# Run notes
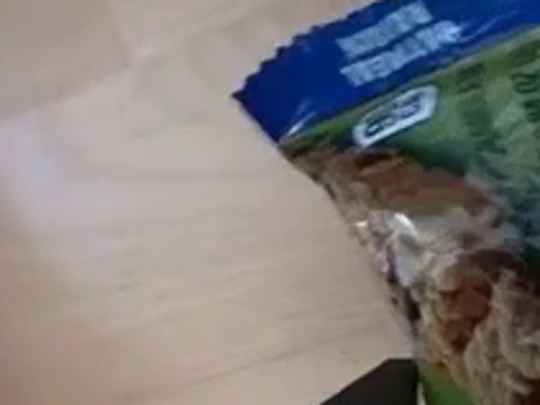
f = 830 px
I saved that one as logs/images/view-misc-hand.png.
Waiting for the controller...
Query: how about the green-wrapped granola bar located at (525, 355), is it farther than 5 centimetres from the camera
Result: Yes.
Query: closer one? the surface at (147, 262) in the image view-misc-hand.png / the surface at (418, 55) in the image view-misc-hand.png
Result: surface at (418, 55) in the image view-misc-hand.png
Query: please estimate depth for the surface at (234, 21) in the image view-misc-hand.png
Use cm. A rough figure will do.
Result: 11
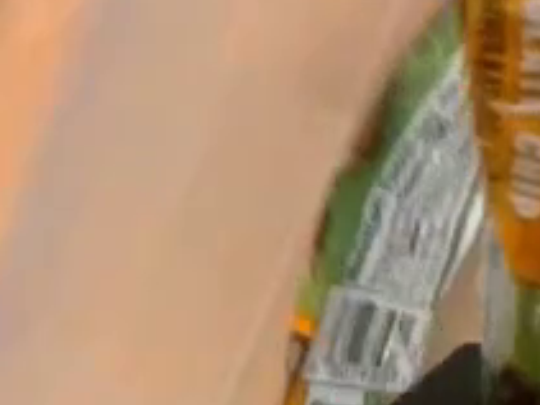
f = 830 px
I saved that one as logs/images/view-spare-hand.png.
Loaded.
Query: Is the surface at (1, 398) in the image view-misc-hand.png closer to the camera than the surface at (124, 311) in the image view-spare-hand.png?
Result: Yes.
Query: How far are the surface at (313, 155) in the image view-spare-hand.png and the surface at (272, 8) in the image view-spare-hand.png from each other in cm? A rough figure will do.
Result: 4
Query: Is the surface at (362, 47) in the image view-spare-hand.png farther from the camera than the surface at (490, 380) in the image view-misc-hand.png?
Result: Yes.
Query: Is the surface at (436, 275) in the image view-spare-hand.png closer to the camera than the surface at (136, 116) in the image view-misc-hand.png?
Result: No.
